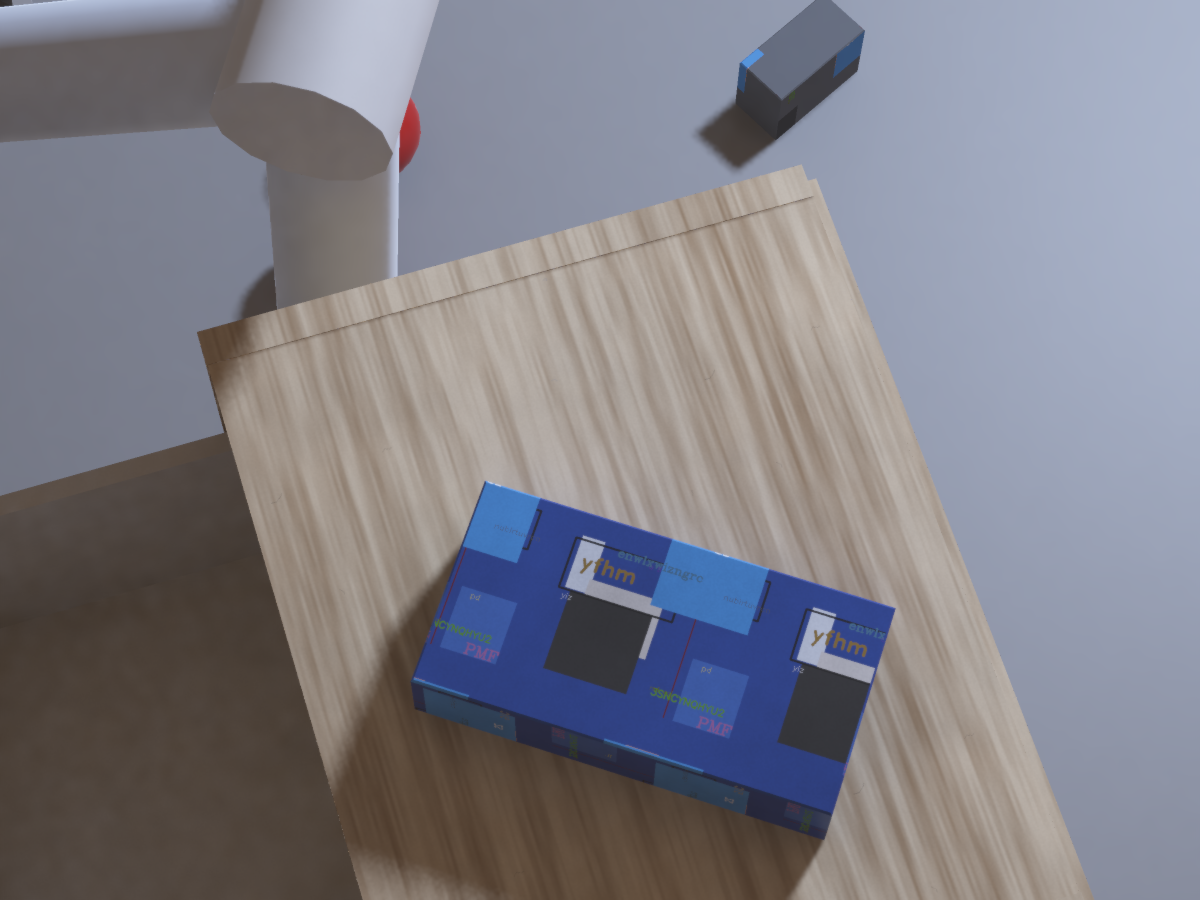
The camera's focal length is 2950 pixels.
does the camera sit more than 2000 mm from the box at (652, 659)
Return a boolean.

False

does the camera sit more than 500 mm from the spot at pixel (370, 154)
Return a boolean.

True

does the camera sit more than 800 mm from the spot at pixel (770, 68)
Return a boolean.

True

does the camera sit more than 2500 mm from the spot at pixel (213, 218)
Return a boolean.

False

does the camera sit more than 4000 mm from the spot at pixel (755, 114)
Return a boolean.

False

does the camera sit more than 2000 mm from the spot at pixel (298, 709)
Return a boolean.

False

